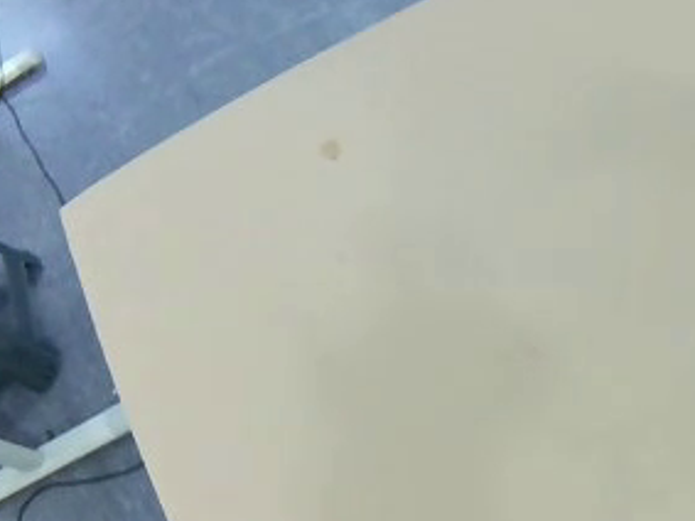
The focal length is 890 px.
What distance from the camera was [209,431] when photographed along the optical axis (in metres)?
0.72

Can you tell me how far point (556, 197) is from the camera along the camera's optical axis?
70.9cm

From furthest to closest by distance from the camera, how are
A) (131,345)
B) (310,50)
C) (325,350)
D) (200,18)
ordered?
(200,18)
(310,50)
(131,345)
(325,350)

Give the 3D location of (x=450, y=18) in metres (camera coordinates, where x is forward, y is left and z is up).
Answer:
(0.803, -0.090, 0.224)

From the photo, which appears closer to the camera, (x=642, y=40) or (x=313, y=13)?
(x=642, y=40)

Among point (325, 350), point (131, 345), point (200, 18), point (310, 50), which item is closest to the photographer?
point (325, 350)

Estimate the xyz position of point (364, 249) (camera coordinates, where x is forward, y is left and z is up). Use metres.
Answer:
(0.737, -0.014, 0.009)

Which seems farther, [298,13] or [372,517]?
[298,13]

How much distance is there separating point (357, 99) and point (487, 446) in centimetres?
33.2

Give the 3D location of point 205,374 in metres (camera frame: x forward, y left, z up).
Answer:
(0.735, 0.120, -0.093)

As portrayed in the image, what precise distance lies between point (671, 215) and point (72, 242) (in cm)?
54.1

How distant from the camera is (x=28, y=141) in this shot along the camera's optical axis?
209.4cm

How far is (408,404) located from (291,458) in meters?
0.10

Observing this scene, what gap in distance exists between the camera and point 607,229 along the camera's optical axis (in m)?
0.69

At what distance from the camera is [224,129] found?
82.4cm

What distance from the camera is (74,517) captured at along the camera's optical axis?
171.3 centimetres

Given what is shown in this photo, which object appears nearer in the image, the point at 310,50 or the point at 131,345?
the point at 131,345

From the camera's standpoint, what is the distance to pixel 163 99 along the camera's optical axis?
2.02 m

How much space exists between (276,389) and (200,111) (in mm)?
1358

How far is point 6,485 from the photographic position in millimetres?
1742

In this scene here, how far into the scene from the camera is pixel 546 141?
730 millimetres

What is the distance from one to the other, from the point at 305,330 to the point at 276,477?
12.1 cm

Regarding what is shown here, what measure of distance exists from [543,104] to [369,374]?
273mm
